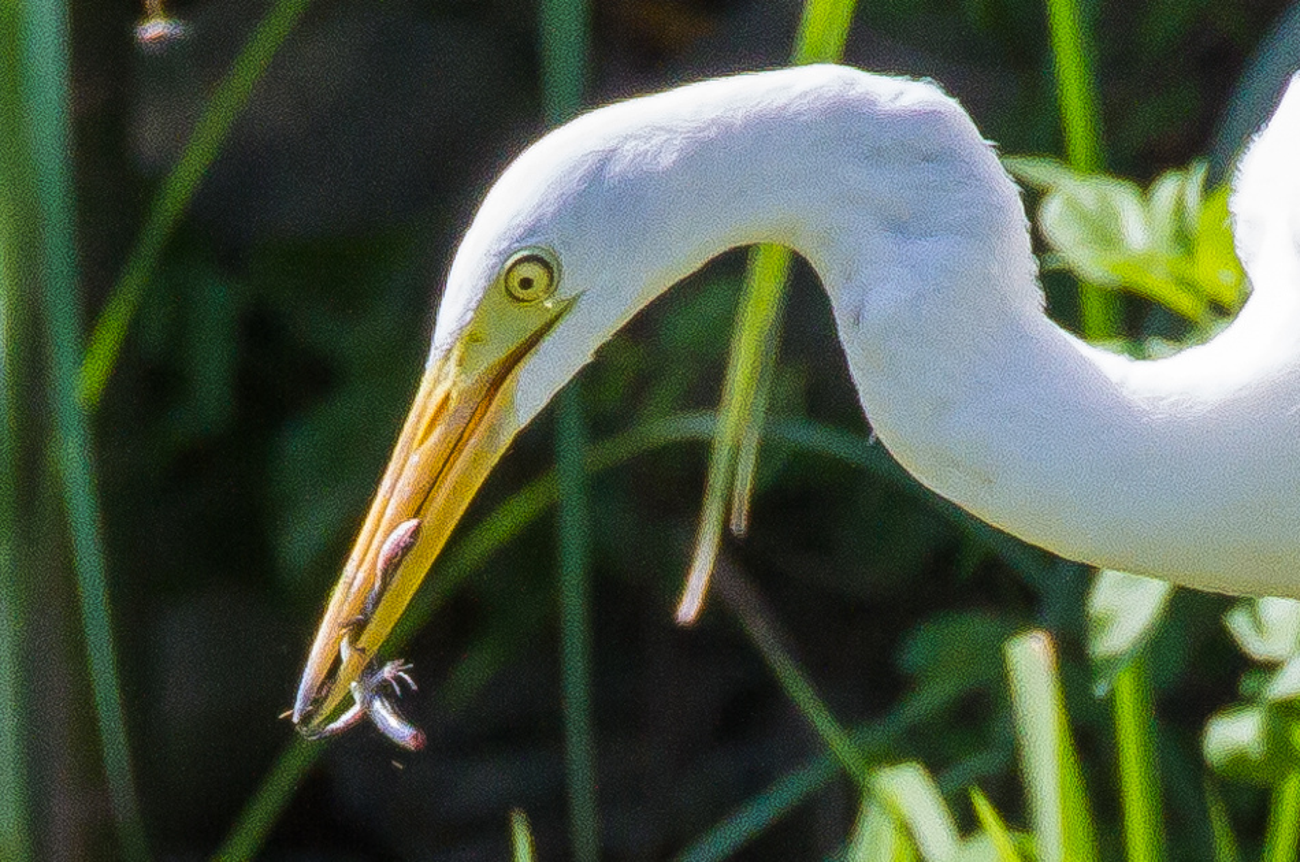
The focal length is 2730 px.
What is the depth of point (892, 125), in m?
0.646
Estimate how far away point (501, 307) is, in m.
0.650
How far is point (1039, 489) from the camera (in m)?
0.660
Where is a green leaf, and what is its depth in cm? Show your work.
Location: (1121, 620)
Edge pixels: (1096, 694), (1140, 575)
Apparent size = √((1140 - 1096)² + (694 - 575)²) = 127 px
True size ≈ 3.7 cm
Distance = focal length × true size / apparent size = 2730 × 3.7 / 127 = 79.5 cm
